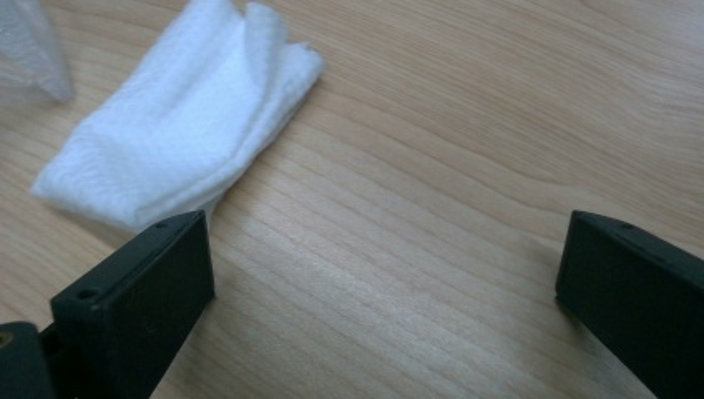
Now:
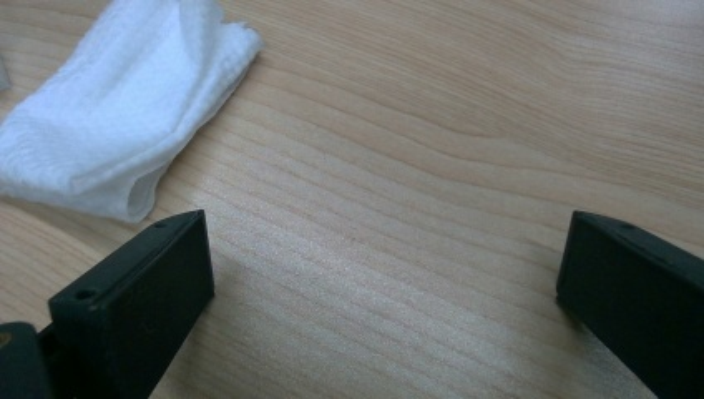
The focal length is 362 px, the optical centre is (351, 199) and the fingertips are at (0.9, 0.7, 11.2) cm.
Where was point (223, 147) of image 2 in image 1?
[280, 174]
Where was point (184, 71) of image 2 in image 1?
[246, 94]
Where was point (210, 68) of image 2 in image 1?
[272, 92]
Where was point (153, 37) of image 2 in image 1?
[216, 55]
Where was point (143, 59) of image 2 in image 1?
[205, 77]
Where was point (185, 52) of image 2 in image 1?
[247, 73]
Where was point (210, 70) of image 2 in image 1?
[272, 94]
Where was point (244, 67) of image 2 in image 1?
[306, 90]
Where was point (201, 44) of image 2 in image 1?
[265, 66]
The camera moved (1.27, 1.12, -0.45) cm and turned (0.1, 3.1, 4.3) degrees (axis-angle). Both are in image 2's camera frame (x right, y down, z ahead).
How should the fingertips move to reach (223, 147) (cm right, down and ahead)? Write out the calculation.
Same point in image 1: (280, 174)
Lens distortion: small
Corrected for the turn = (280, 174) rotated by (-0.1, -3.1, -4.3) degrees = (258, 181)
Disparity in x = 258 - 223 = 35 px
Pixels from centre = 258 - 351 = -93 px
Depth = (focal length * move right - pixels from centre * move ahead) / disparity = (362 * 1.27 - (-93) * (-0.45)) / 35 = (459.74 - 41.85) / 35 = 417.89 / 35 = 11.9 cm
Right of the camera = (x - centre x) * depth / focal length = (223 - 351) * 11.9 / 362 = -4.2 cm
Down from the camera = (y - centre y) * depth / focal length = (147 - 199) * 11.9 / 362 = -1.7 cm
Offset = (right, down, depth) - fingertips = (-4.2, -1.7, 11.9) - (0.9, 0.7, 11.2) = (-5.1, -2.4, 0.7) cm
Between the fingers? no
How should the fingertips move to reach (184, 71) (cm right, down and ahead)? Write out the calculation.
Same point in image 1: (246, 94)
Lens distortion: small
Corrected for the turn = (246, 94) rotated by (-0.1, -3.1, -4.3) degrees = (217, 102)
Disparity in x = 217 - 184 = 33 px
Pixels from centre = 217 - 351 = -134 px
Depth = (focal length * move right - pixels from centre * move ahead) / disparity = (362 * 1.27 - (-134) * (-0.45)) / 33 = (459.74 - 60.3) / 33 = 399.44 / 33 = 12.1 cm
Right of the camera = (x - centre x) * depth / focal length = (184 - 351) * 12.1 / 362 = -5.6 cm
Down from the camera = (y - centre y) * depth / focal length = (71 - 199) * 12.1 / 362 = -4.3 cm
Offset = (right, down, depth) - fingertips = (-5.6, -4.3, 12.1) - (0.9, 0.7, 11.2) = (-6.5, -5.0, 0.9) cm
Between the fingers? no
